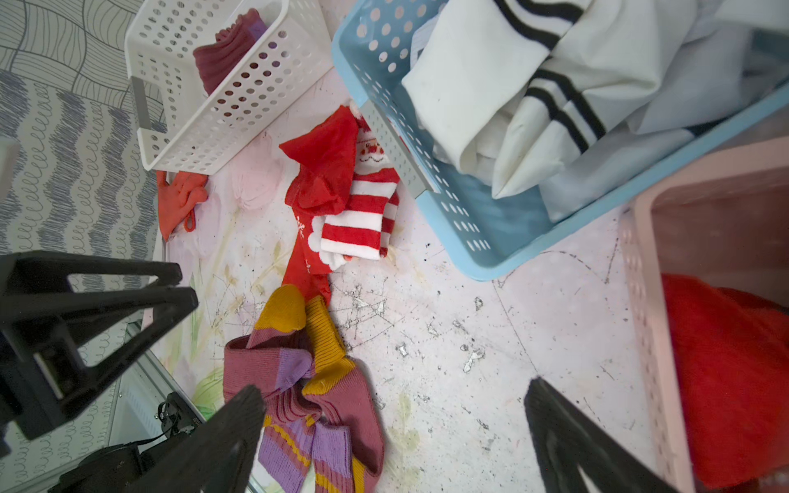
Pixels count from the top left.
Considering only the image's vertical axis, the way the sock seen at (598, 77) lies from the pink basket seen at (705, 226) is up.
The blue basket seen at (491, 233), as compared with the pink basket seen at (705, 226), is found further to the left in the image.
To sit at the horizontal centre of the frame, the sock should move left.
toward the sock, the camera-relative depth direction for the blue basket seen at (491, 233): closer
